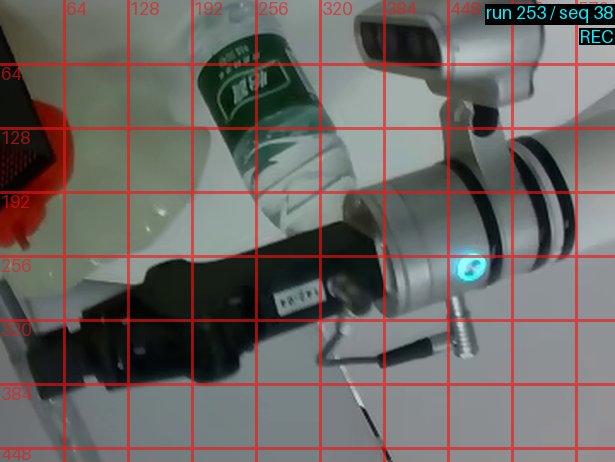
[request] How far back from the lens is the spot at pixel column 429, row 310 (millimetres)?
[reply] 1052 millimetres
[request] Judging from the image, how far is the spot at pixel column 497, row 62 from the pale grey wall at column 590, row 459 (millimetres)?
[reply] 635 millimetres
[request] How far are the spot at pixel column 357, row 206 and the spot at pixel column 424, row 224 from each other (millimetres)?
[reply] 31 millimetres
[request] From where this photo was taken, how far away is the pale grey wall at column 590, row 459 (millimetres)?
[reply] 955 millimetres
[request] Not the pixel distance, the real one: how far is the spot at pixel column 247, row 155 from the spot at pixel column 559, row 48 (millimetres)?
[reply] 381 millimetres
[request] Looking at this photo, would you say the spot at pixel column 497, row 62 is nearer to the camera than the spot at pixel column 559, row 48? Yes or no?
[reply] yes
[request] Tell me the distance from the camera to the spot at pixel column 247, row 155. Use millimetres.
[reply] 561 millimetres
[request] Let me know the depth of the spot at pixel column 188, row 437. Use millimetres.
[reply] 826 millimetres
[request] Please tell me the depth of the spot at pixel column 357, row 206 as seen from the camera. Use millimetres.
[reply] 454 millimetres
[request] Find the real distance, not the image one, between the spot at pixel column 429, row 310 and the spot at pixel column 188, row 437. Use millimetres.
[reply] 325 millimetres
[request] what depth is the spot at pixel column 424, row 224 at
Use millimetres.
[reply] 442 millimetres
